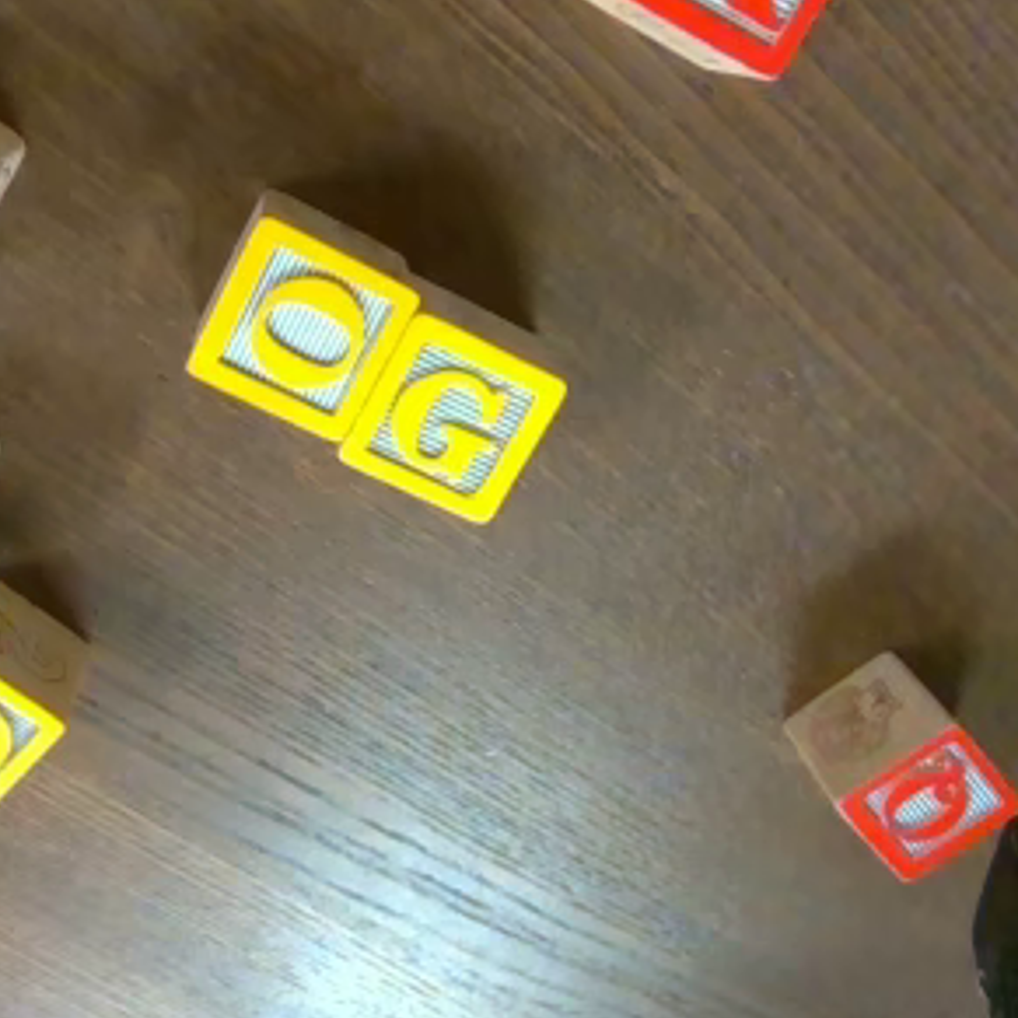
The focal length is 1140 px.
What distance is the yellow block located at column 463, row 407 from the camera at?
0.199 meters
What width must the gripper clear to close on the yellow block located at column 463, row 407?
0.030 meters
